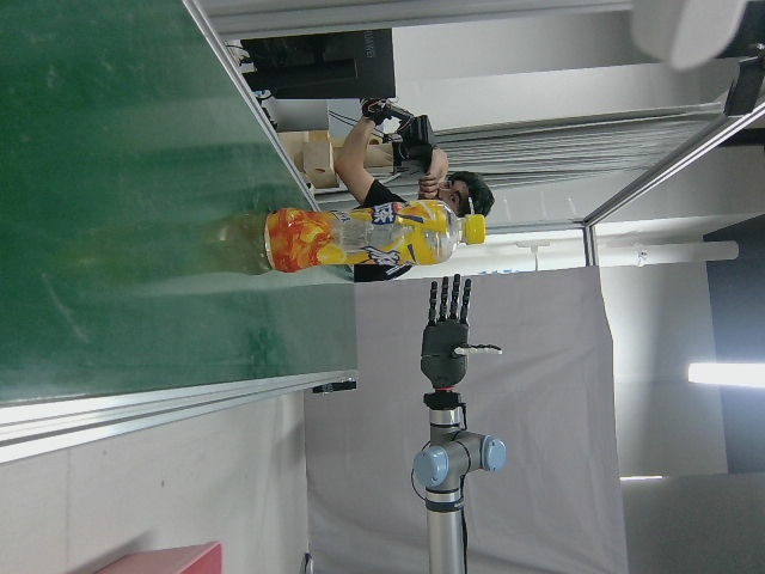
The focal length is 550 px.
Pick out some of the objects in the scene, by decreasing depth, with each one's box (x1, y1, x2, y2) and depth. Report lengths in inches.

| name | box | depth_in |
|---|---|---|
| gray curtain | [305, 268, 628, 574] | 63.2 |
| black monitor | [241, 29, 396, 99] | 45.9 |
| plastic drink bottle | [264, 200, 485, 273] | 23.6 |

